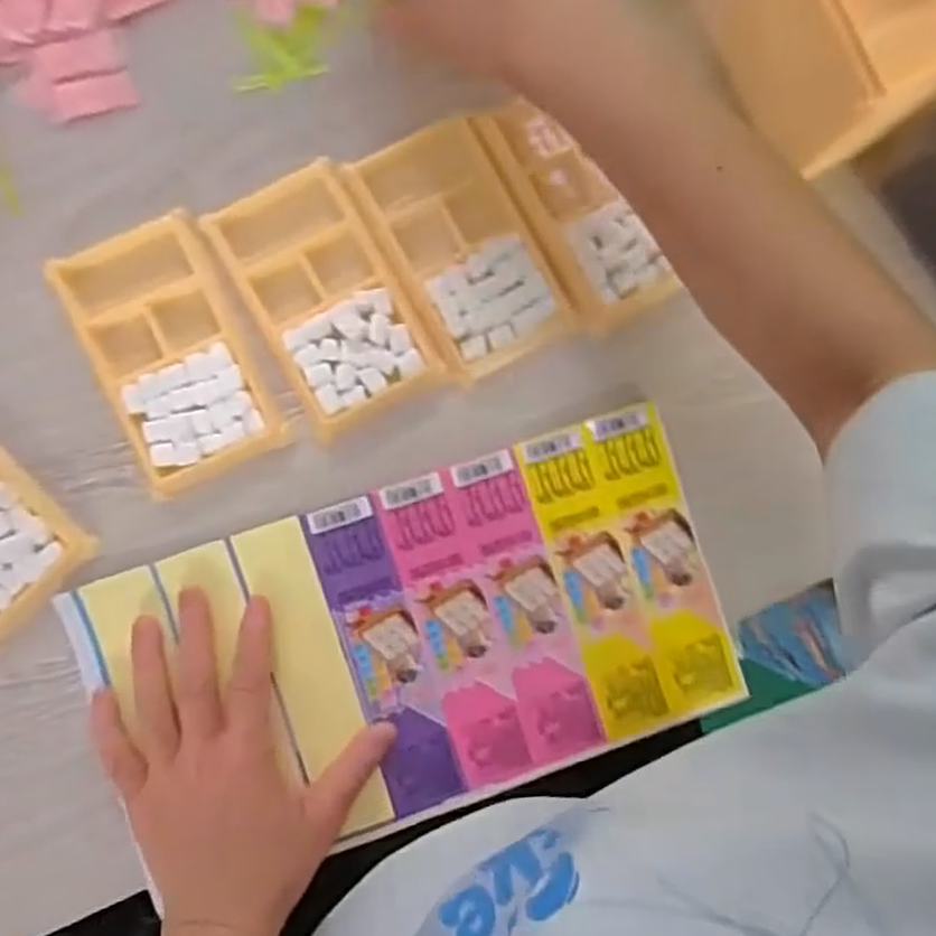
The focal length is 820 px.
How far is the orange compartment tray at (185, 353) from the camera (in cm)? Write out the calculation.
Opposite edges: (118, 234), (226, 471)
Physical size: about 13.7 cm
Size in pixels = sqrt((226 - 118)^2 + (471 - 234)^2) = 260 px
Distance = focal length * physical size / size in pixels = 820 * 13.7 / 260 = 43.2 cm
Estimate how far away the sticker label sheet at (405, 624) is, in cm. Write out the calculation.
Opposite edges: (82, 681), (680, 485)
Physical size: about 34.0 cm
Size in pixels = sqrt((680 - 82)^2 + (681 - 485)^2) = 629 px
Distance = focal length * physical size / size in pixels = 820 * 34.0 / 629 = 44.3 cm
